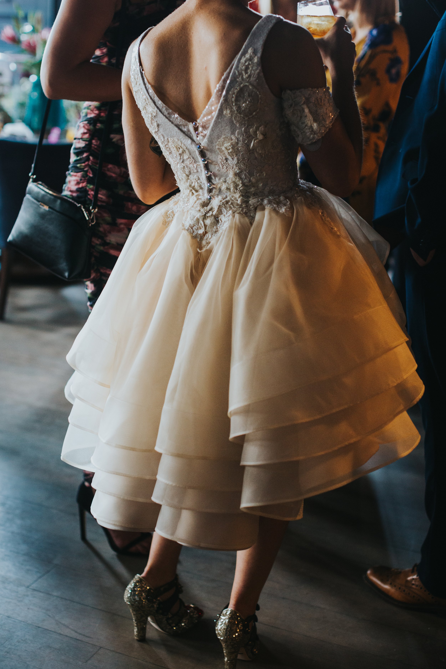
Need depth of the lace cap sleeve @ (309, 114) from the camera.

1.62 metres.

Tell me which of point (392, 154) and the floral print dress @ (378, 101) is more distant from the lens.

The floral print dress @ (378, 101).

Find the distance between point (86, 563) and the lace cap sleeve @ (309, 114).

1.33 metres.

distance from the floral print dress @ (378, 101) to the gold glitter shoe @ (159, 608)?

1.67 metres.

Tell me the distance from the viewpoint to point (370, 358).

1.66 metres.

